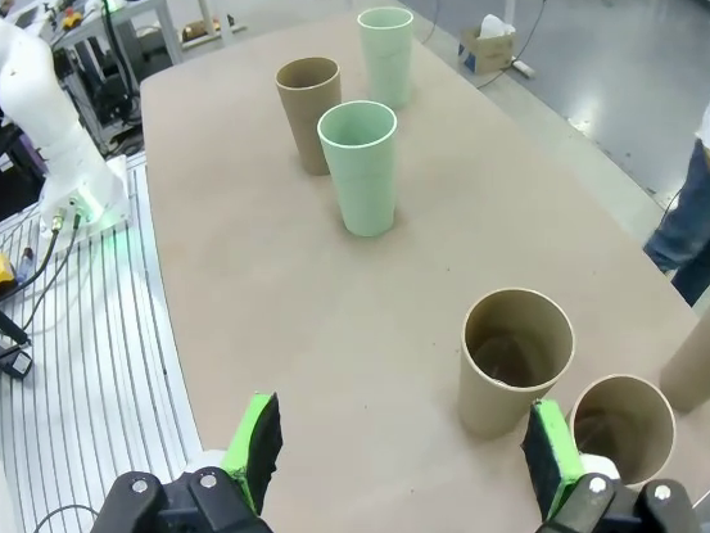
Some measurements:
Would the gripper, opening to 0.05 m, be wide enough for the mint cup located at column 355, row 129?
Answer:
no
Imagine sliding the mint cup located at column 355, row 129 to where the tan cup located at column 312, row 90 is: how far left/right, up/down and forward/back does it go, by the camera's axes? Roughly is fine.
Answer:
0.05 m to the left, then 0.06 m up, then 0.01 m forward
